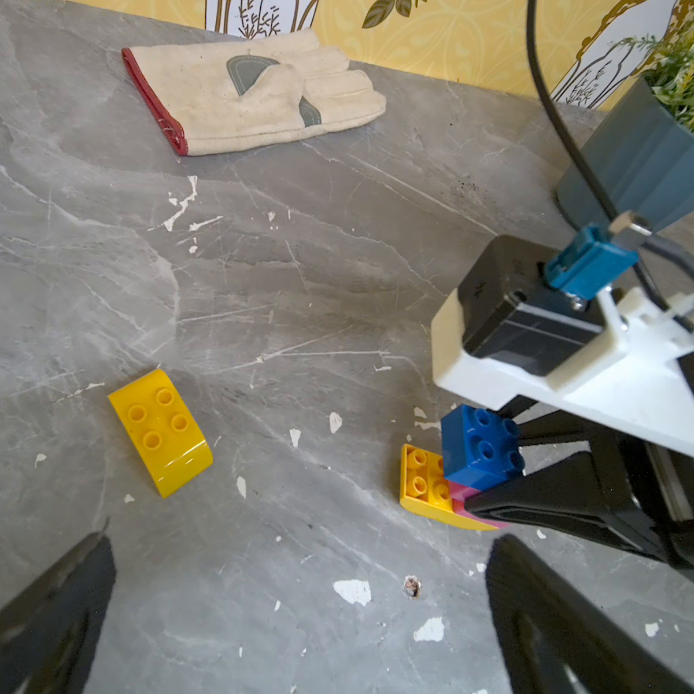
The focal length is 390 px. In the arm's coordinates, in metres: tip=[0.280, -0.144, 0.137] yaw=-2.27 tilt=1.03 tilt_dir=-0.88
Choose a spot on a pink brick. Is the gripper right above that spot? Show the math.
Pink brick: pixel (462, 494)
Going straight down, the gripper lands at: (224, 570)
Gap right in the image: about 0.119 m
Gap up in the image: about 0.032 m
Image right, in the arm's axes = (cos(yaw), sin(yaw)) = (cos(-2.27), sin(-2.27)) = (-0.644, -0.765)
Image up, in the arm's axes = (-sin(yaw), cos(yaw)) = (0.765, -0.644)
Move = gap right * image right + gap up * image up = 0.119 * (-0.644, -0.765) + 0.032 * (0.765, -0.644) = (-0.052, -0.112) m
Target = tip + move = (0.280, -0.144) + (-0.052, -0.112) = (0.228, -0.256) m
Distance to move = sqrt((-0.052)^2 + (-0.112)^2) = 0.123 m
Lined up (within 0.02 m)? 0.123 >= 0.02, so no
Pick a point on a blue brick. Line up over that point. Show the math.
Blue brick: pixel (482, 447)
Going straight down, the gripper lands at: (224, 570)
Gap right in the image: about 0.112 m
Gap up in the image: about 0.047 m
Image right, in the arm's axes = (cos(yaw), sin(yaw)) = (cos(-2.27), sin(-2.27)) = (-0.644, -0.765)
Image up, in the arm's axes = (-sin(yaw), cos(yaw)) = (0.765, -0.644)
Move = gap right * image right + gap up * image up = 0.112 * (-0.644, -0.765) + 0.047 * (0.765, -0.644) = (-0.036, -0.116) m
Target = tip + move = (0.280, -0.144) + (-0.036, -0.116) = (0.244, -0.260) m
Distance to move = sqrt((-0.036)^2 + (-0.116)^2) = 0.121 m
Lined up before moving (within 0.02 m)? 0.121 >= 0.02, so no
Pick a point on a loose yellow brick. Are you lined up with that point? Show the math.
Loose yellow brick: pixel (159, 442)
Going straight down, the gripper lands at: (224, 570)
Gap right in the image: about -0.041 m
Gap up in the image: about 0.054 m
Image right, in the arm's axes = (cos(yaw), sin(yaw)) = (cos(-2.27), sin(-2.27)) = (-0.644, -0.765)
Image up, in the arm's axes = (-sin(yaw), cos(yaw)) = (0.765, -0.644)
Move = gap right * image right + gap up * image up = -0.041 * (-0.644, -0.765) + 0.054 * (0.765, -0.644) = (0.068, -0.003) m
Target = tip + move = (0.280, -0.144) + (0.068, -0.003) = (0.348, -0.147) m
Distance to move = sqrt(0.068^2 + (-0.003)^2) = 0.068 m
Lined up (within 0.02 m)? 0.068 >= 0.02, so no
